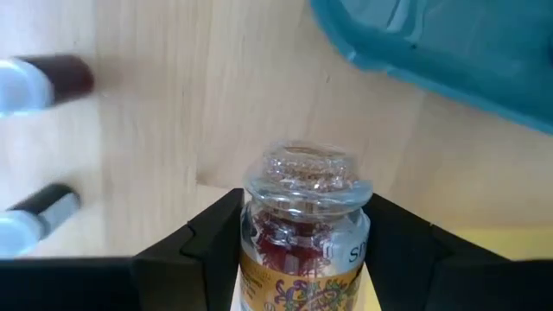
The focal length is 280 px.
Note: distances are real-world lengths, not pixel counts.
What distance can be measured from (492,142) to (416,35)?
0.063m

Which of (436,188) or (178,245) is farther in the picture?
(436,188)

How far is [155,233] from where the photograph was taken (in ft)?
0.497

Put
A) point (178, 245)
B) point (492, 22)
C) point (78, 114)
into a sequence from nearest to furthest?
point (178, 245) < point (492, 22) < point (78, 114)

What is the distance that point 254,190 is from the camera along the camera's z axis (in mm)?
79

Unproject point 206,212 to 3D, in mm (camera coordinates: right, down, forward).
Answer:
(-20, 17, 82)

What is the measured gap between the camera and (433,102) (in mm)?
121

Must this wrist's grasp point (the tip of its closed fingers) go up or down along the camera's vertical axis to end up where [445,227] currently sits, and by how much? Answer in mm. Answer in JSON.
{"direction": "down", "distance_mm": 20}

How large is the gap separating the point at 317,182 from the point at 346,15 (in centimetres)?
6.8

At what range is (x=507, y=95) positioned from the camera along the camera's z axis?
11.4 cm

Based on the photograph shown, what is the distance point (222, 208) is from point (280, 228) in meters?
0.020

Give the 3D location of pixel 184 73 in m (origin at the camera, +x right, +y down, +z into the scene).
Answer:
(-0.039, -0.034, 0.119)

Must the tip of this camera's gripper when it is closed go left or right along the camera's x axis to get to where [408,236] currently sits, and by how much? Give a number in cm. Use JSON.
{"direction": "right", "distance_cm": 2.2}

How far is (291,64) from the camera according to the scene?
0.383ft

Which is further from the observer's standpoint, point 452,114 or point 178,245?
point 452,114

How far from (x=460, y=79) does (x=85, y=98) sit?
16.0cm

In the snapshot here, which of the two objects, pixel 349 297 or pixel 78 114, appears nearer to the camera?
pixel 349 297

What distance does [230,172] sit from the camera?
0.136m

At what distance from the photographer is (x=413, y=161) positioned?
0.132 meters

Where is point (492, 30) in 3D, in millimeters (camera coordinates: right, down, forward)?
(83, -47, 107)

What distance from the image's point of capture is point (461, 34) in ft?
0.356

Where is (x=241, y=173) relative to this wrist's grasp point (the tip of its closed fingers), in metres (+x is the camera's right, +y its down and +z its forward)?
(-0.027, -0.009, 0.027)

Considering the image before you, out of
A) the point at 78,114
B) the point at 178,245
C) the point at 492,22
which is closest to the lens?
the point at 178,245

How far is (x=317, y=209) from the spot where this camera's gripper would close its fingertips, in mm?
36

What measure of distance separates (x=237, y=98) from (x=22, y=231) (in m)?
0.104

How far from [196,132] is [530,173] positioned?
15.8cm

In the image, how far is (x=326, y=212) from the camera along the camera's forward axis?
73 millimetres
